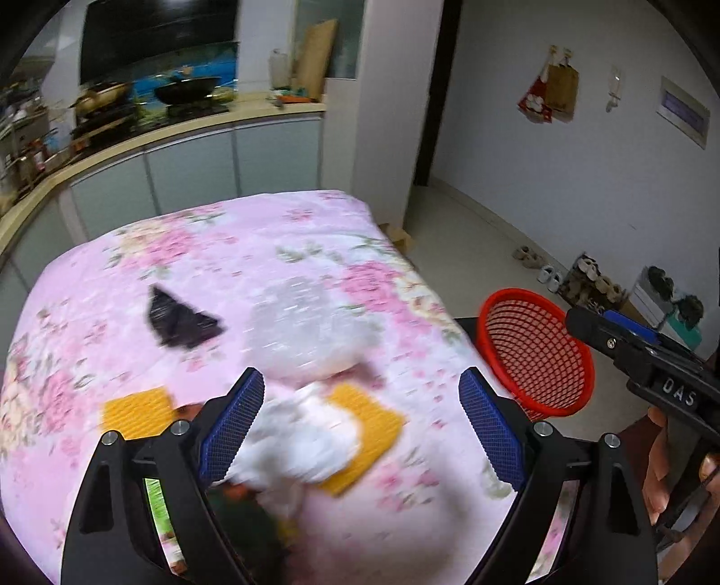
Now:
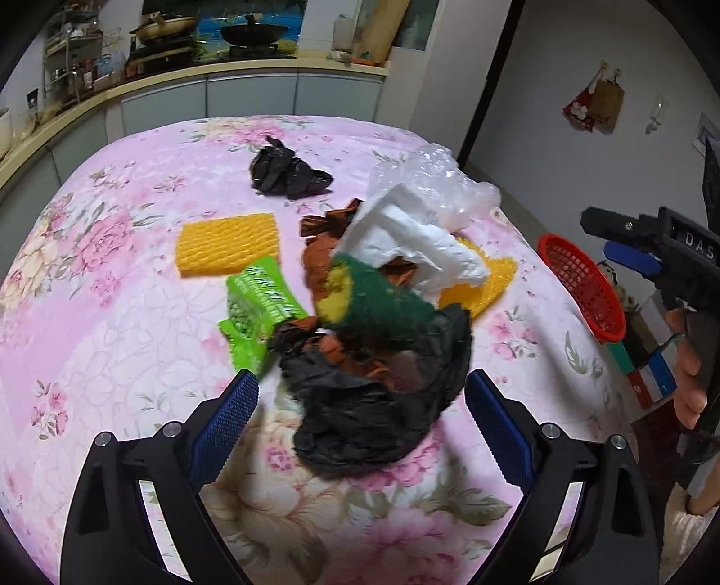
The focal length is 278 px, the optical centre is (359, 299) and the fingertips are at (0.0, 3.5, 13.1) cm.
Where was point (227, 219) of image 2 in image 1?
[132, 395]
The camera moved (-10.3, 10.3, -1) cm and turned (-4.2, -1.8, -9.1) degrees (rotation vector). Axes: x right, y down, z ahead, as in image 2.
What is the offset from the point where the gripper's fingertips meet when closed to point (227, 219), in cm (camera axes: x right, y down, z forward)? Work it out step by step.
In image 1: (132, 395)
Lens distortion: too large to triangulate
Depth by eye ≈ 19.2 cm
Right of the camera ≈ -10.2 cm
Down from the camera ≈ -6.2 cm
From the fingertips = (right, down, depth) − fingertips = (-10.2, -6.2, 19.2) − (0.0, 3.5, 13.1) = (-10.2, -9.7, 6.1) cm
Between the fingers? no
